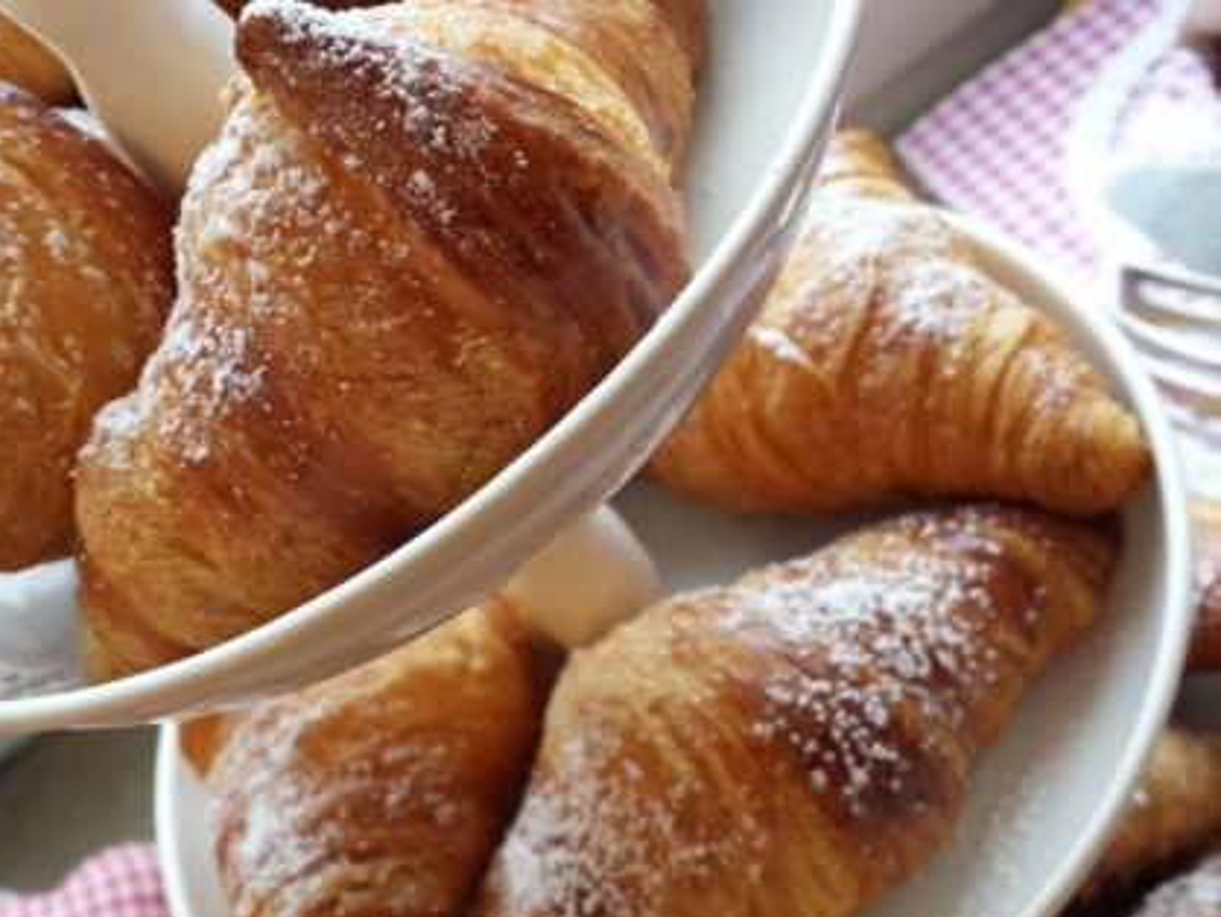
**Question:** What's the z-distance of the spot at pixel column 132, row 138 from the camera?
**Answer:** Around 387 mm.

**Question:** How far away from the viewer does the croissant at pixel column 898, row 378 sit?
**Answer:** It's roughly 501 mm from the lens.

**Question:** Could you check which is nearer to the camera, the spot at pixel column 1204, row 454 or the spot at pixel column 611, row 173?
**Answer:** I'd say the spot at pixel column 611, row 173.

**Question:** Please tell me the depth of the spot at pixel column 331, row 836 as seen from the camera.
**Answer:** It's roughly 473 mm from the lens.

